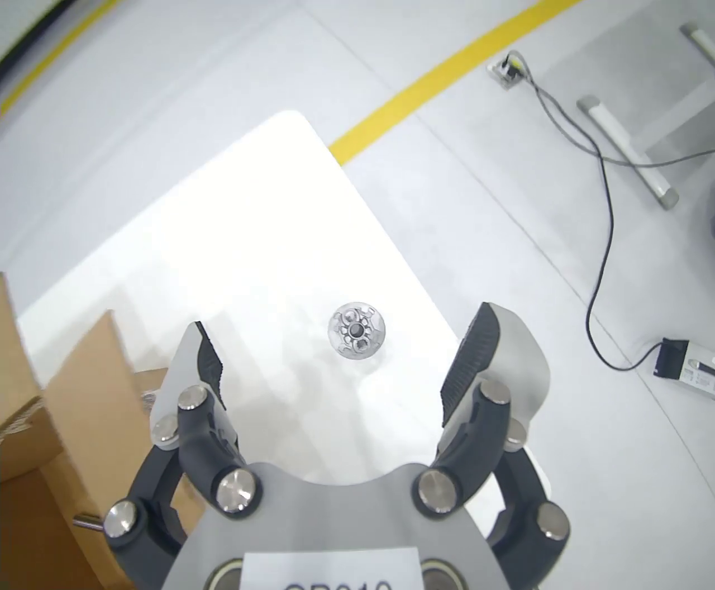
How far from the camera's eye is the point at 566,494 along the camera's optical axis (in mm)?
807

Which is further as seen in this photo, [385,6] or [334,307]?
[385,6]

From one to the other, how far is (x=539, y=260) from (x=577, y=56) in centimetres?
86.0

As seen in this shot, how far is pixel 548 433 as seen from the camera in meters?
0.82

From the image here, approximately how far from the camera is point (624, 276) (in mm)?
841

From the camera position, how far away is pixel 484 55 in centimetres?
96.1

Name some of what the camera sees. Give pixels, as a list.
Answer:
- box [34, 437]

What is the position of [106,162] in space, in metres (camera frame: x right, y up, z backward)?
(-1.047, 0.573, -1.094)

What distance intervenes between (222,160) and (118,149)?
1.19 m

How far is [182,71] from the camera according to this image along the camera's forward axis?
109.7 centimetres

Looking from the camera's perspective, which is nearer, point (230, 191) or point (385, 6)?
point (230, 191)

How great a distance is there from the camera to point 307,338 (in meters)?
0.34

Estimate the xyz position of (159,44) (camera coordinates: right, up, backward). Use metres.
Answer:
(-0.879, 1.158, -1.124)

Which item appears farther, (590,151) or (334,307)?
(590,151)

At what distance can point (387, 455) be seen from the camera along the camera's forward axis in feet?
1.05

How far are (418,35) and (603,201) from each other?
3.067 feet

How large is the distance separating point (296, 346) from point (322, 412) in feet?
0.28

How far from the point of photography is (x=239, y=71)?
42.06 inches
